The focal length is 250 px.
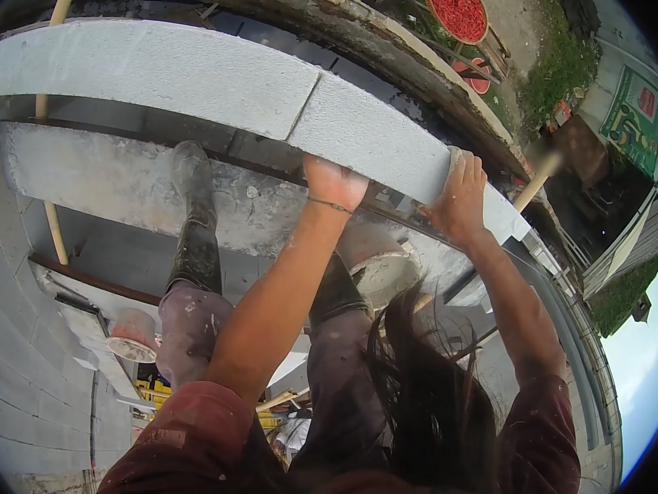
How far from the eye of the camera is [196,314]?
329 millimetres

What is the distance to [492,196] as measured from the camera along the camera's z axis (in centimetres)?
43.1

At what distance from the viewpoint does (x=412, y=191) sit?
377mm

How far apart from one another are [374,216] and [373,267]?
6.80 inches

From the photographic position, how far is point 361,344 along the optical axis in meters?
0.47

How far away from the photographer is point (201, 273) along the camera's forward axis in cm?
41.4

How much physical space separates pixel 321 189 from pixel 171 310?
29.4 cm

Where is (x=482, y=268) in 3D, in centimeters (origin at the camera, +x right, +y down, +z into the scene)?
(23.6, 3.3, 33.7)

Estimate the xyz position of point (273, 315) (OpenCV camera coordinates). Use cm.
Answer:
(-6.7, 8.3, 29.4)

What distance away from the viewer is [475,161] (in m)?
0.34

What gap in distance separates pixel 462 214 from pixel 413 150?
0.12m

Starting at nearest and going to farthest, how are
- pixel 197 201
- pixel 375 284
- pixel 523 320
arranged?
pixel 523 320, pixel 197 201, pixel 375 284

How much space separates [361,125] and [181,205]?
58.3 cm

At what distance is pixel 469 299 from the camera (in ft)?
4.32

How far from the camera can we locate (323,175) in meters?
0.33

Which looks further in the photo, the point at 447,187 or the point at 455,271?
the point at 455,271

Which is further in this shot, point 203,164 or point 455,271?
point 455,271

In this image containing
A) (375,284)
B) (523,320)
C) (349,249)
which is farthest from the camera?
(375,284)

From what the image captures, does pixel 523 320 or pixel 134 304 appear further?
pixel 134 304

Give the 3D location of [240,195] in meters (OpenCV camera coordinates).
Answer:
(-0.246, -0.143, 0.669)

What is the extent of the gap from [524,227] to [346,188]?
110.6 cm

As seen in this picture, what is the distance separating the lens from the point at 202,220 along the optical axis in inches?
19.83

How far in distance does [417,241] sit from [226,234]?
71.0 centimetres
